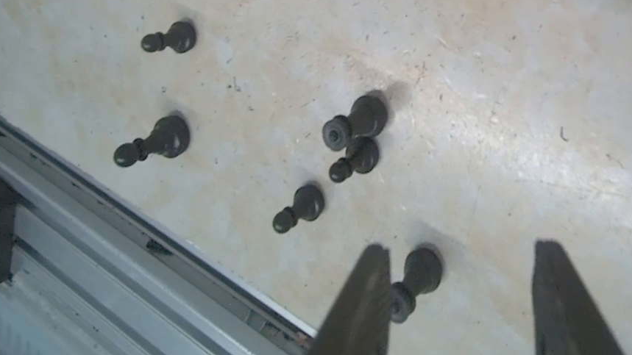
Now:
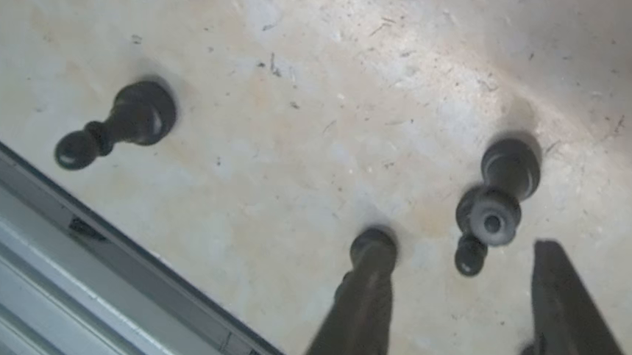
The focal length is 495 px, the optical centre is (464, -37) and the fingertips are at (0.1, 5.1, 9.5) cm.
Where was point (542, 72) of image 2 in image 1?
[375, 46]
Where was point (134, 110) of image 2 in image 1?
[164, 134]
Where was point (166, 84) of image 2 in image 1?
[182, 114]
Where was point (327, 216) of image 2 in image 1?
[281, 183]
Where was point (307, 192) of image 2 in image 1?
[267, 168]
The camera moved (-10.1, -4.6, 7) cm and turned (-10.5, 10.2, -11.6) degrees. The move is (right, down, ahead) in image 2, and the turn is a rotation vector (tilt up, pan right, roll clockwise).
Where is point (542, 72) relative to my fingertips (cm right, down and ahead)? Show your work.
Match in image 1: (375, 46)
Lens distortion: small
Corrected for the turn = (375, 46) rotated by (10.5, -10.2, 11.6) degrees = (275, -73)
Shift in x = 275 − 542 = -267 px
Pixels from centre = 275 − 464 = -189 px
Depth = (focal length × move right − pixels from centre × move ahead) ÷ shift = (495 × (-10.1) − (-189) × 7) ÷ (-267) = (-4999.5 − (-1323)) ÷ (-267) = -3676.5 ÷ (-267) = 13.8 cm
Right of the camera ≈ 2.2 cm
Down from the camera ≈ 2.8 cm
Offset = (right, down, depth) − fingertips = (2.2, 2.8, 13.8) − (0.1, 5.1, 9.5) = (2.1, -2.3, 4.3) cm
Is that point where the fingertips would close? no
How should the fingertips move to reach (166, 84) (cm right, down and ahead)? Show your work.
Match in image 1: (182, 114)
Lens distortion: small
Corrected for the turn = (182, 114) rotated by (10.5, -10.2, 11.6) degrees = (43, -41)
Shift in y = -41 − 84 = -125 px
Pixels from centre = -41 − (-37) = -4 px
Depth = (focal length × move down − pixels from centre × move ahead) ÷ shift = (495 × (-4.6) − (-4) × 7) ÷ (-125) = (-2277 − (-28)) ÷ (-125) = -2249 ÷ (-125) = 18.0 cm
Right of the camera ≈ -10.8 cm
Down from the camera ≈ 4.1 cm
Offset = (right, down, depth) − fingertips = (-10.8, 4.1, 18.0) − (0.1, 5.1, 9.5) = (-10.9, -1.0, 8.5) cm
Is that point where the fingertips would close? no
